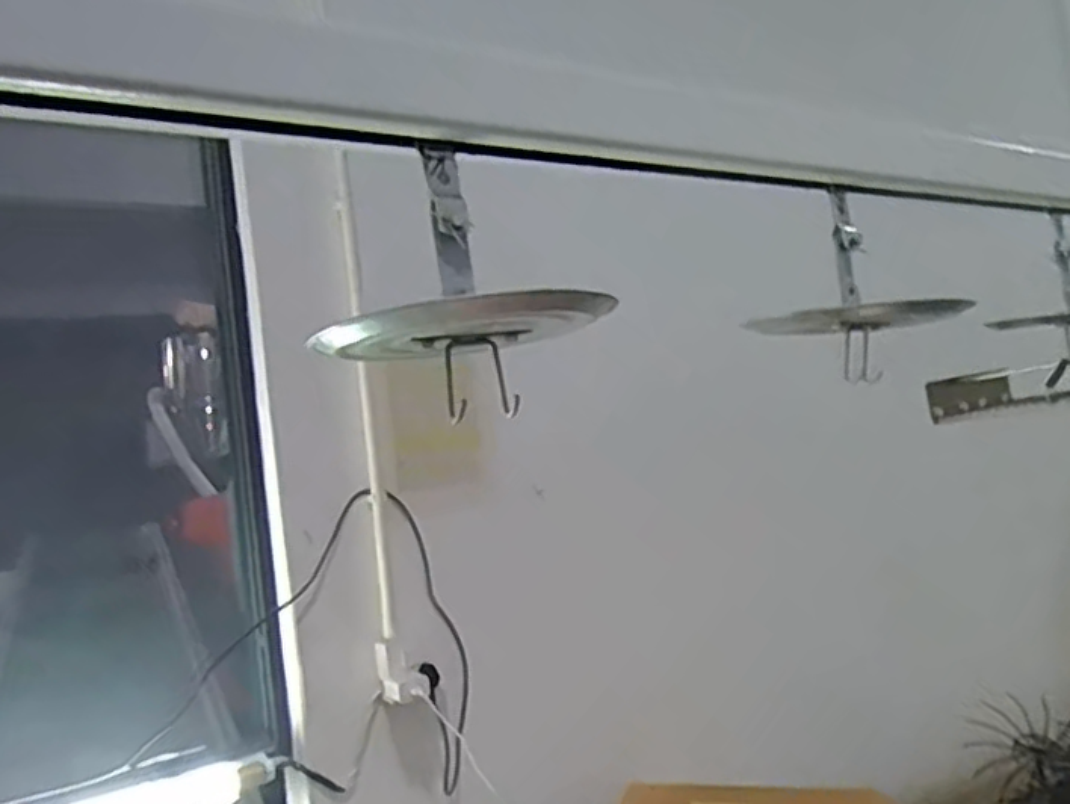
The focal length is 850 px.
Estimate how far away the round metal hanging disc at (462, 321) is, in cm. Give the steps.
Edges: (306, 346), (618, 303)
Physical size: about 21.2 cm
Size in the image = sqrt((618 - 306)^2 + (346 - 303)^2) = 315 px
Distance from the camera = focal length * physical size / size in the image = 850 * 21.2 / 315 = 57.2 cm
